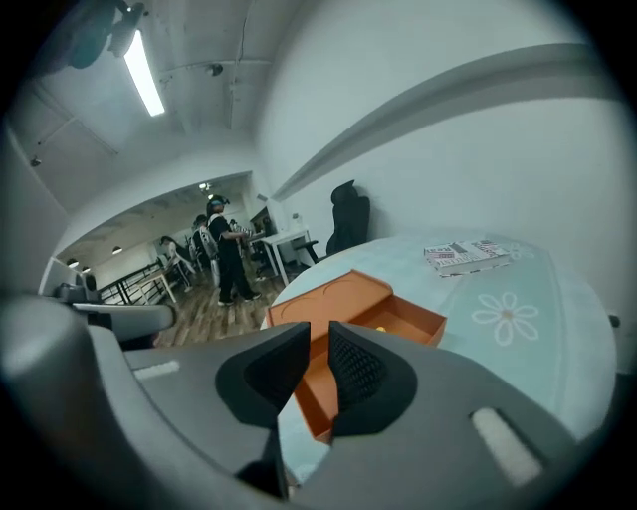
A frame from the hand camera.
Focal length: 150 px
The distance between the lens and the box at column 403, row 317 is 0.9 feet.
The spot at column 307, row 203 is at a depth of 6.3 feet.
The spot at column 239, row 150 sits 7.8 feet from the camera.
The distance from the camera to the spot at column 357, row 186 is 3.7 feet.
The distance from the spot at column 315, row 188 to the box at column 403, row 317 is 5.4 feet.
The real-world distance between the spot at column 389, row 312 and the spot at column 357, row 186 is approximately 3.5 feet.
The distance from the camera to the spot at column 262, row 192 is 8.9 feet.
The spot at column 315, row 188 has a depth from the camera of 5.4 feet.
